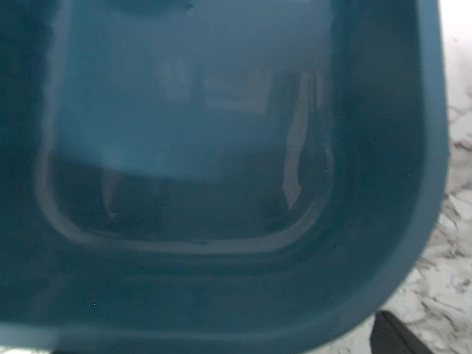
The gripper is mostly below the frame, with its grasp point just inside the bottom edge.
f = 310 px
How far away is the dark blue storage box @ (197, 105) from the hand's fingertips? Answer in a sentence. The separation between the fingertips and the dark blue storage box @ (197, 105) measures 9.2 centimeters.
